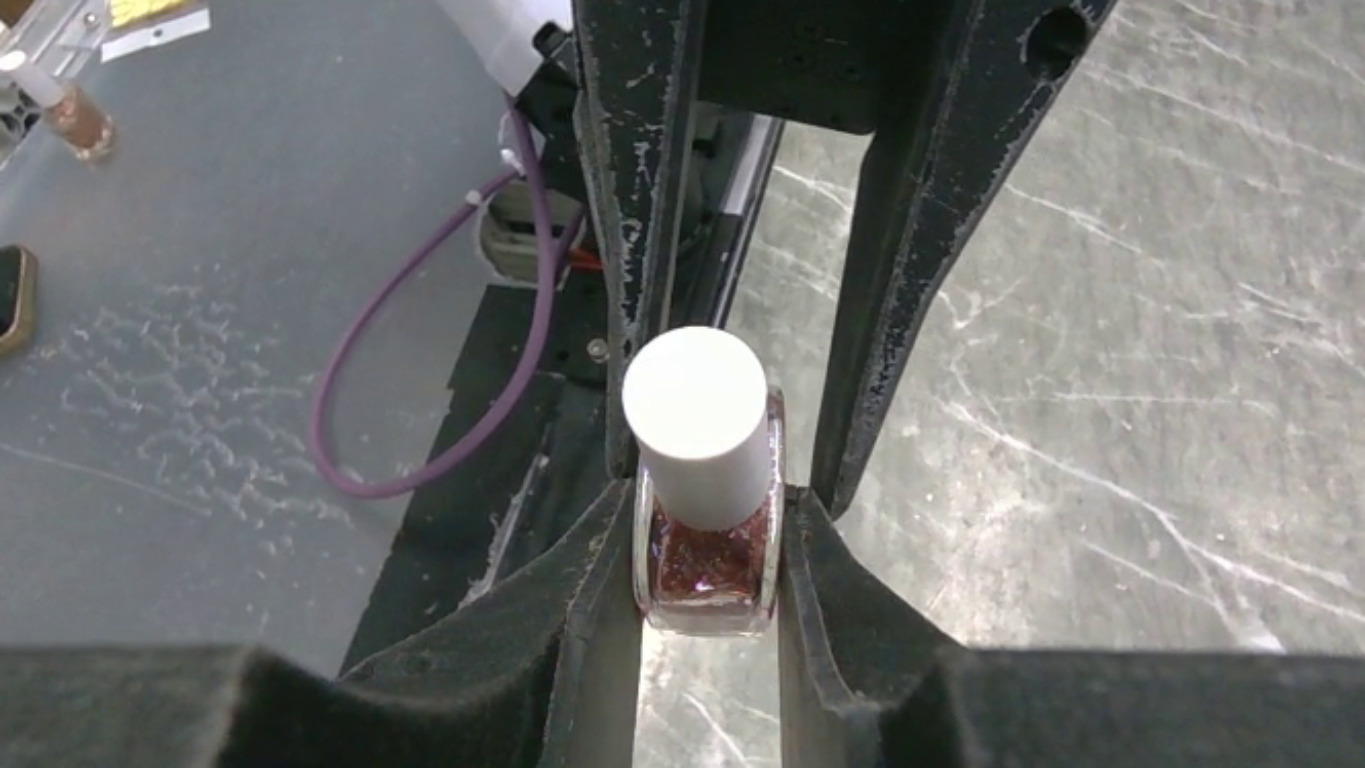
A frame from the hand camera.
[request] If only the left half of the picture were kept, would the bottle at (76, 120) be cropped out?
[reply] No.
[request] If this image were displayed normally, would the bottle at (76, 120) show up on the right or left half?
[reply] Left.
